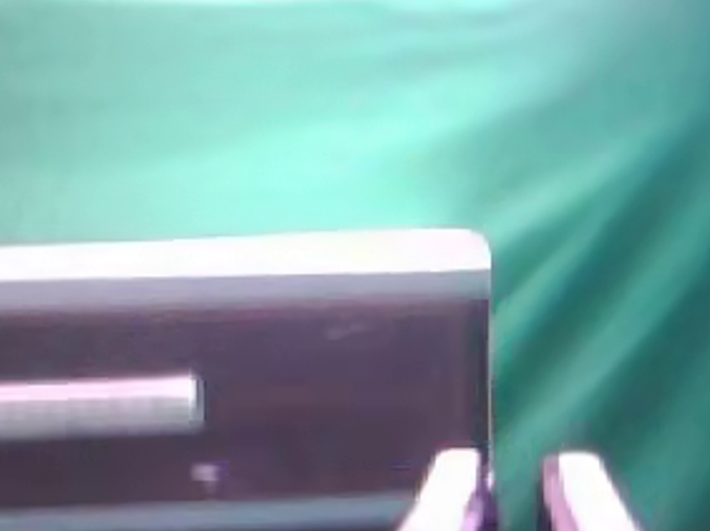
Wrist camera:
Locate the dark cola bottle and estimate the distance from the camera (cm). not in this picture
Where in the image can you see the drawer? 61,413
